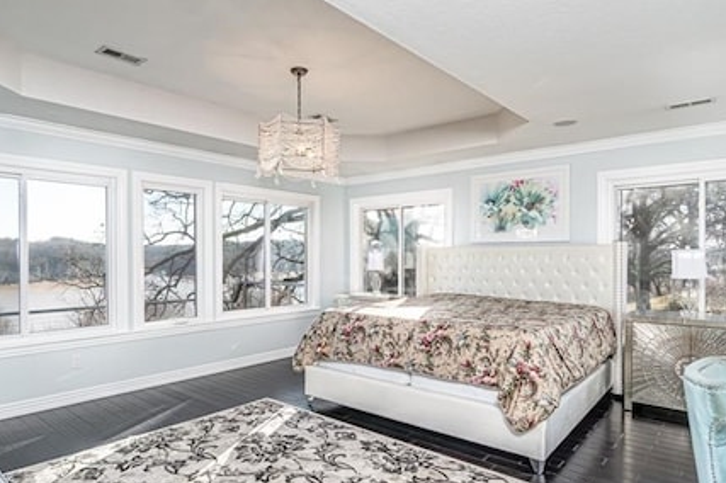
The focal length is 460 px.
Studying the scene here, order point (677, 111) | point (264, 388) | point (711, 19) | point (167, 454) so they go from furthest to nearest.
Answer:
1. point (264, 388)
2. point (677, 111)
3. point (167, 454)
4. point (711, 19)

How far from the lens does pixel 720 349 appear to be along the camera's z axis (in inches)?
145

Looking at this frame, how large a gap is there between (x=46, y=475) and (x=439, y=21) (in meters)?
3.45

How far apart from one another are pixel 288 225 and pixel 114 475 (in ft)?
13.2

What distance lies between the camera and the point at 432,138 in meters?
5.53

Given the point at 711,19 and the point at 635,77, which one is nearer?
the point at 711,19

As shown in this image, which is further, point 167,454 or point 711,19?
point 167,454

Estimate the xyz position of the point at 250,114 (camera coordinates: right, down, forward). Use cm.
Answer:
(-117, -130, 486)

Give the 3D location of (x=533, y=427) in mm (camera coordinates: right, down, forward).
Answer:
(1039, 1147, 2812)

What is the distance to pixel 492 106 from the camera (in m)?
4.69

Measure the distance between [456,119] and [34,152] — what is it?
414 centimetres

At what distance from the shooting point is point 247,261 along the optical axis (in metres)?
5.85

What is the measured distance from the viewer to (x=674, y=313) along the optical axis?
4205mm

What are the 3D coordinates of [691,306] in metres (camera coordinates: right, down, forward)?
(3.04, 0.62, 4.36)

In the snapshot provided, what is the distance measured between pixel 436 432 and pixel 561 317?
56.1 inches

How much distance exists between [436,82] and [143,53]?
7.51ft

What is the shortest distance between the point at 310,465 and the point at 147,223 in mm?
3195

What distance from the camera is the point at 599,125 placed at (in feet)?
13.9

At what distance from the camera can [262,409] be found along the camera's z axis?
3968 millimetres

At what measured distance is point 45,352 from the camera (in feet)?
13.2

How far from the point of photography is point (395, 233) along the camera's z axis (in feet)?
21.7

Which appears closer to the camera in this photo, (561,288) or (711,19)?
(711,19)

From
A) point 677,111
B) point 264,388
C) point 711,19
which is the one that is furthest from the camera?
point 264,388
